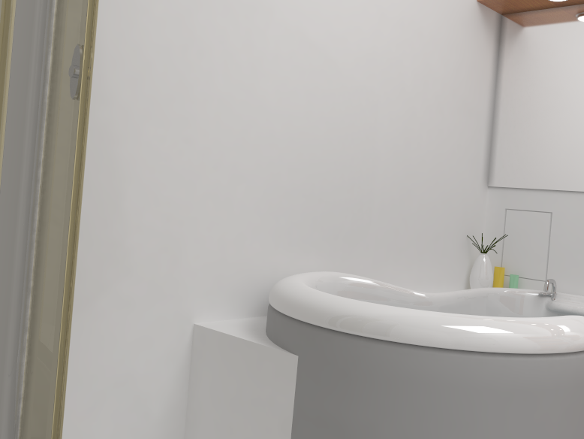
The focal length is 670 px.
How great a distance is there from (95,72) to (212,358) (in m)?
0.90

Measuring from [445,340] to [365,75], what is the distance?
1.34 metres

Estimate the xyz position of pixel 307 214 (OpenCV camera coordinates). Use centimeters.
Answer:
(6, -2, 244)

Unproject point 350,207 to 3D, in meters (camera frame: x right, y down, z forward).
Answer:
(0.23, -0.05, 2.61)

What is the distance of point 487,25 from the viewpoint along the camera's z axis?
10.7 ft

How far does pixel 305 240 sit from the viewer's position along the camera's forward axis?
2.44m

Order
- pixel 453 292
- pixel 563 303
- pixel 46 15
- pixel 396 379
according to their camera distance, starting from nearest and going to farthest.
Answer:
pixel 46 15, pixel 396 379, pixel 453 292, pixel 563 303

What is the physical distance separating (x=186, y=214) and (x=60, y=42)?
2.49ft

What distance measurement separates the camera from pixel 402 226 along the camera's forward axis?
288 cm

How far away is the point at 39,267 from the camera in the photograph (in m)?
1.42

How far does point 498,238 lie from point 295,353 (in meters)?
1.90

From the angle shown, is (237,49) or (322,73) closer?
(237,49)

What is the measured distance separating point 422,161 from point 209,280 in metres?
1.26

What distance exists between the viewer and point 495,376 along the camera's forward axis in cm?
158

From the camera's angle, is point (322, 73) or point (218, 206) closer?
point (218, 206)

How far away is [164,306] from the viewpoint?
201 cm

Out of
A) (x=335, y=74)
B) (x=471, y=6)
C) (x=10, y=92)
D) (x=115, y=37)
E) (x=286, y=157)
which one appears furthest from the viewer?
(x=471, y=6)

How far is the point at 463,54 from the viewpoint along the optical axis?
3129 mm

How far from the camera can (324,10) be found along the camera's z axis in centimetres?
241

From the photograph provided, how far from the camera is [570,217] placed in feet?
10.2

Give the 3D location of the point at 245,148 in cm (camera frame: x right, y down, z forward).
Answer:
(-15, -23, 219)

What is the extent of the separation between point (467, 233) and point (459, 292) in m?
0.56
